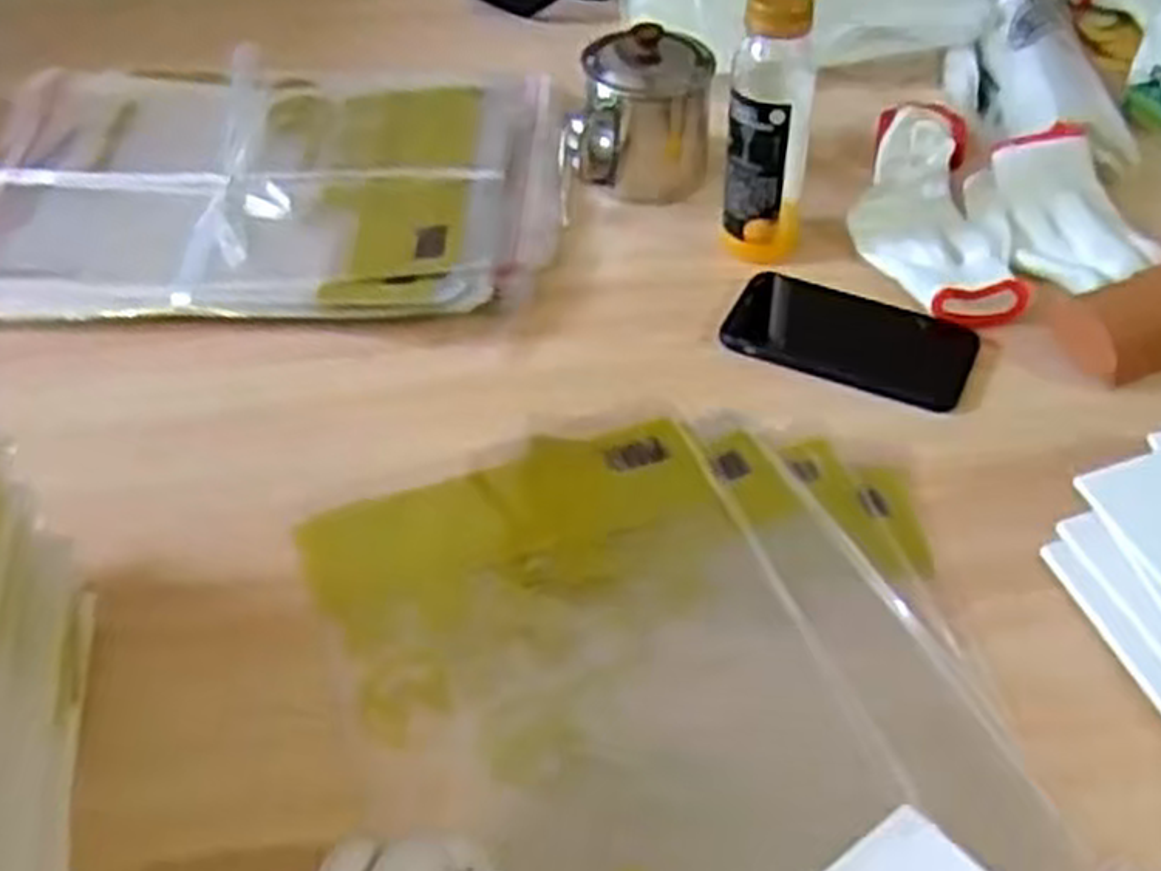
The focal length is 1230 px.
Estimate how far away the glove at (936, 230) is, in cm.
82.6
